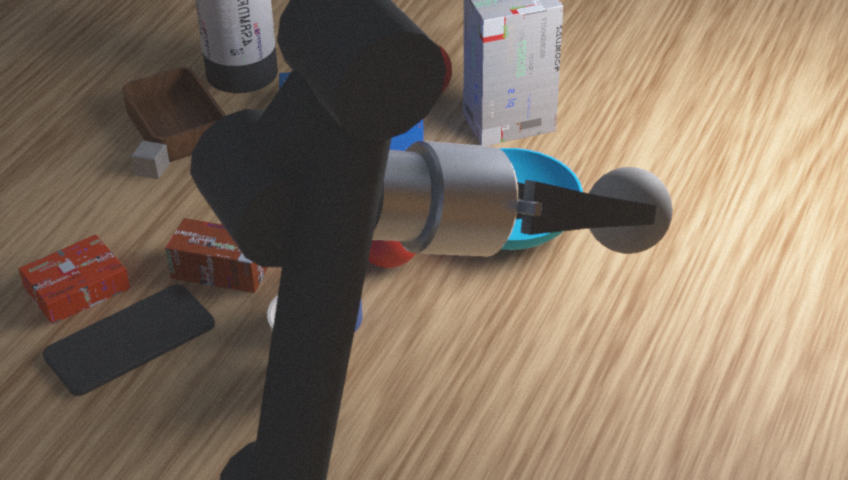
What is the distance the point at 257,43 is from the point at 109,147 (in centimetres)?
21.1

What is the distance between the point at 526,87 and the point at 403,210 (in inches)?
25.20

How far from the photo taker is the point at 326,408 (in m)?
0.979

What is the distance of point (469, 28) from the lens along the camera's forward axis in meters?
1.530

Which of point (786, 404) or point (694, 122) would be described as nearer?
point (786, 404)

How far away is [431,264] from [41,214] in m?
0.432

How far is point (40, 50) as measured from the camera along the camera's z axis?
1.750 metres

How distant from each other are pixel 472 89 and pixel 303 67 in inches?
29.64

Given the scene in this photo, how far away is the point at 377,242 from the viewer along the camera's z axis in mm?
1393

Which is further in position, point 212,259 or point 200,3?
point 200,3

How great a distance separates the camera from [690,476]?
4.005 ft

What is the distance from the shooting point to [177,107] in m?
1.647

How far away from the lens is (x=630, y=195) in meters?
1.032

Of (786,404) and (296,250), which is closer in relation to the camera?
(296,250)

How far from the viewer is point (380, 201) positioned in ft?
3.057

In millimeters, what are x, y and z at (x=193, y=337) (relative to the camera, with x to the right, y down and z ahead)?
(-225, 95, 1356)

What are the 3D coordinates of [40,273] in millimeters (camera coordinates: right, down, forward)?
(-384, 34, 1392)
